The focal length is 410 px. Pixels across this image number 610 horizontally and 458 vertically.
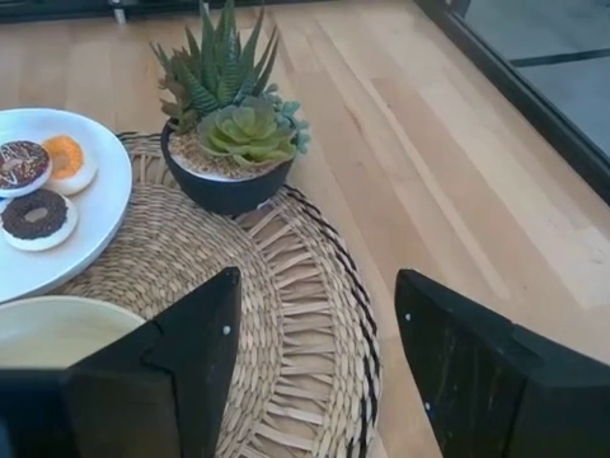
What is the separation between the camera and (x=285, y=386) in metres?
0.263

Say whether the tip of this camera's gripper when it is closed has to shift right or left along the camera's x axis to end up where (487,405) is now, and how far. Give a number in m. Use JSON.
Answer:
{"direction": "right", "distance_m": 0.025}

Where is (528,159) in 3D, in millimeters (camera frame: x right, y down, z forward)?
(221, -69, 421)

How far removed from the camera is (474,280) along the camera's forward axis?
1.082ft

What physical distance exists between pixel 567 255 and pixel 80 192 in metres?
0.406

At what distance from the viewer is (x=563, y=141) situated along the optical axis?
16.82 inches

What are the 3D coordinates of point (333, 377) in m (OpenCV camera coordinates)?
(0.018, 0.096, 0.270)

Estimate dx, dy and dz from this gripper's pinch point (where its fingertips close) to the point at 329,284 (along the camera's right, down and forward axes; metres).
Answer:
(0.013, 0.023, 0.200)

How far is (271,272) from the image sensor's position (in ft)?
1.016

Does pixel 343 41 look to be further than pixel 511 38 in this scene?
No

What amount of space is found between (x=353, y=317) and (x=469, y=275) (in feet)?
0.344

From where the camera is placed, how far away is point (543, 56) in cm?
215.5

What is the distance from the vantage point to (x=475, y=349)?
0.234 feet

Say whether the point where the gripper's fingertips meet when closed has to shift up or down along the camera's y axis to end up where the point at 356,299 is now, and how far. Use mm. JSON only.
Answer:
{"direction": "down", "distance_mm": 33}

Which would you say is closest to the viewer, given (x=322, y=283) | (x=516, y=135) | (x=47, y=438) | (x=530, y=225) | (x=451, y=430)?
(x=47, y=438)

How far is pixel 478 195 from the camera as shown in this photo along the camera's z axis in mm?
385

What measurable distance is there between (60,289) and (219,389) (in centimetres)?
25.3

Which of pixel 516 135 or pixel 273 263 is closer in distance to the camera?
pixel 273 263

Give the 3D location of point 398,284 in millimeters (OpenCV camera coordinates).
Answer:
(24, 14, 107)

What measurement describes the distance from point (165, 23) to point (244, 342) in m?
0.444

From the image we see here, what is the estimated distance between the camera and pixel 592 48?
7.348 feet

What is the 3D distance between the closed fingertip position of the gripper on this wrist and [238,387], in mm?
175

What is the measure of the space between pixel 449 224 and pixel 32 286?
1.050ft

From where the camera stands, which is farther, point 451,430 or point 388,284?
point 388,284

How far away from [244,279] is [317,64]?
1.004 ft

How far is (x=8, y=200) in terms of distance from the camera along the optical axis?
0.962 ft

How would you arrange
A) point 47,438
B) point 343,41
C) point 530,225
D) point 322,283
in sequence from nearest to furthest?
point 47,438, point 322,283, point 530,225, point 343,41
